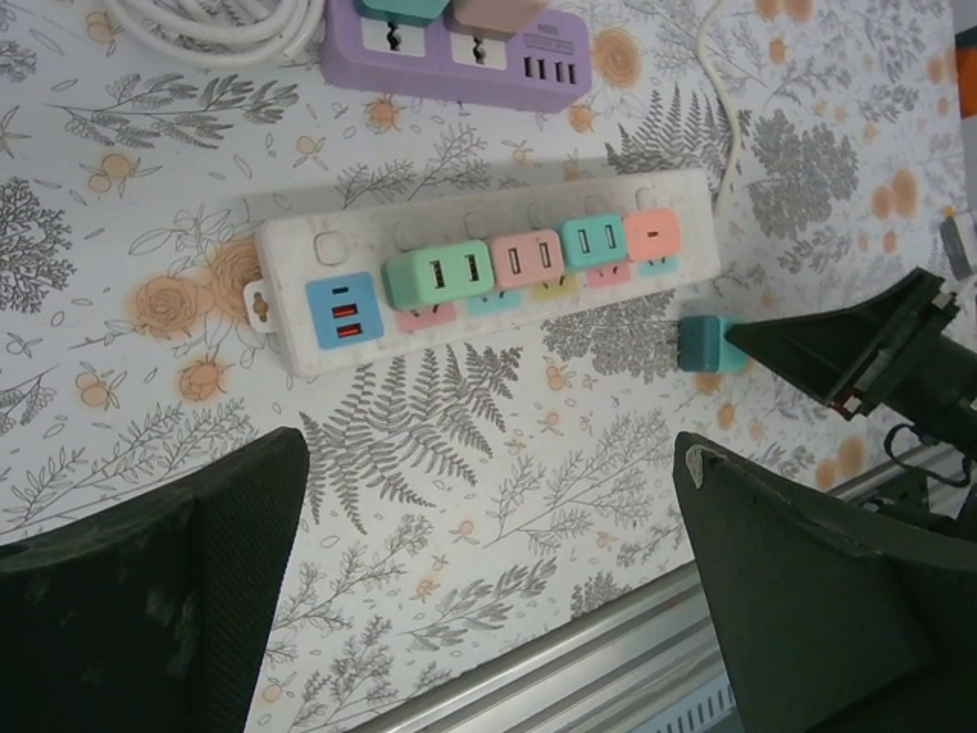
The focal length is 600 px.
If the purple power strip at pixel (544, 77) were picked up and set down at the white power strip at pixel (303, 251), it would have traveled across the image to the left.
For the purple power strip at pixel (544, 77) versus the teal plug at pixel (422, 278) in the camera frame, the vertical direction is up.
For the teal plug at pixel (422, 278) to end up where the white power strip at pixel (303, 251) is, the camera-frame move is 0.060 m to the left, 0.016 m up and 0.020 m forward.
